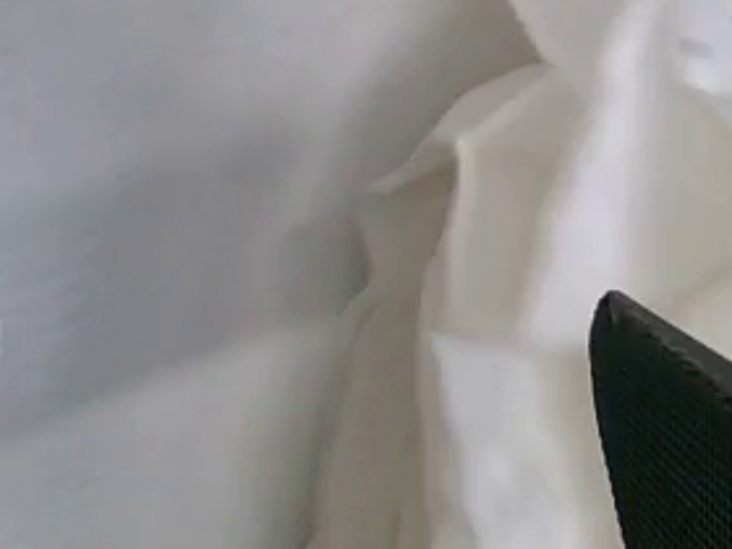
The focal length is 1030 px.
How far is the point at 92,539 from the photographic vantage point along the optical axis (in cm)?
24.3

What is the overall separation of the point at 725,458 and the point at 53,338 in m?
0.156

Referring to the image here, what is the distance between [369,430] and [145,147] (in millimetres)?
104

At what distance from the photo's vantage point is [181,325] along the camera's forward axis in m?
0.234

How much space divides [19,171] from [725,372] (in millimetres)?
143

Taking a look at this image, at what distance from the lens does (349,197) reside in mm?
247

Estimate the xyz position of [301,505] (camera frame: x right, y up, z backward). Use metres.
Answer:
(-0.017, -0.060, -0.273)

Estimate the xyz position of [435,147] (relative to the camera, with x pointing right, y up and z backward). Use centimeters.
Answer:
(1.7, 3.1, -24.9)

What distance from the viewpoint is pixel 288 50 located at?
8.85 inches

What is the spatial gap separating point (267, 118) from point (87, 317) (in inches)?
2.31

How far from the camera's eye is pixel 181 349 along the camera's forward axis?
237mm

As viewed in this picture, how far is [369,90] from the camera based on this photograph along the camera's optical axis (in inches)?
9.44

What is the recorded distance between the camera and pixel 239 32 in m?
0.217

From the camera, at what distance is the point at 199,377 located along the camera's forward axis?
0.796 ft

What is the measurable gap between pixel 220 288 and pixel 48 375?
0.140ft

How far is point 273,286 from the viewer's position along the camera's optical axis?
24.4cm

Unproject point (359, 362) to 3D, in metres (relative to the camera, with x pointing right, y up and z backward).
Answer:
(-0.002, -0.022, -0.266)
